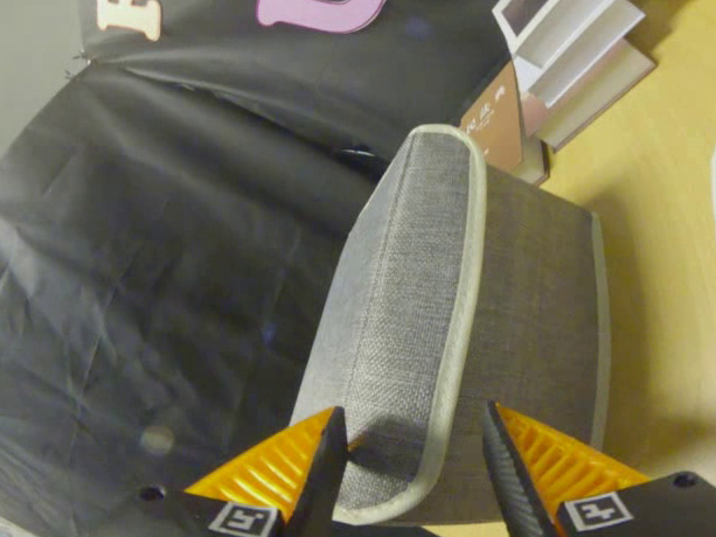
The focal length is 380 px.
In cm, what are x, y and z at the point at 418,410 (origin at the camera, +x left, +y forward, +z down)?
(-2.3, 14.4, 6.6)

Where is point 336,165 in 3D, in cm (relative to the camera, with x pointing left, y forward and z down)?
(6.4, 102.6, -32.6)

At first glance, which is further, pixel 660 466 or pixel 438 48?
pixel 438 48

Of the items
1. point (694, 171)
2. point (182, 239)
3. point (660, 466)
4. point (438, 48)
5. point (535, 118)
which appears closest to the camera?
point (660, 466)

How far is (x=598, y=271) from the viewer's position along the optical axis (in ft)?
0.809

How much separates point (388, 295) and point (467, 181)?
0.083 m

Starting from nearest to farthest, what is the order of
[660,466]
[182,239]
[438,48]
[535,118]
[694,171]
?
[660,466], [694,171], [535,118], [438,48], [182,239]

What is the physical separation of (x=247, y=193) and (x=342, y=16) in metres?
0.572

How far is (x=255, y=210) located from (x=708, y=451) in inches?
39.99

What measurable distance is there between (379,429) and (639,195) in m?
0.268

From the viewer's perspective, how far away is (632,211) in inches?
9.46

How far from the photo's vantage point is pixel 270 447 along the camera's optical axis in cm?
11.4

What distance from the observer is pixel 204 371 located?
0.824m

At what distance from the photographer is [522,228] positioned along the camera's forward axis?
22.9 cm

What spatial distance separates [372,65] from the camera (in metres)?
0.800

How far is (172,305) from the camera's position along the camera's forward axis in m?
0.857

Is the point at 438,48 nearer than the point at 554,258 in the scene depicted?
No

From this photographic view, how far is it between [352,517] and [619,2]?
1.483 feet

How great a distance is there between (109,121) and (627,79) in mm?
1284

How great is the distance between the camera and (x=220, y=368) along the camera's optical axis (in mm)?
836

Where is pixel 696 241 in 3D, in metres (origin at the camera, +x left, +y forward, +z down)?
(-0.215, 0.175, -0.020)

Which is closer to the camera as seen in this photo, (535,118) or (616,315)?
(616,315)

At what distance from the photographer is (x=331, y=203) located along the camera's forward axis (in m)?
1.013
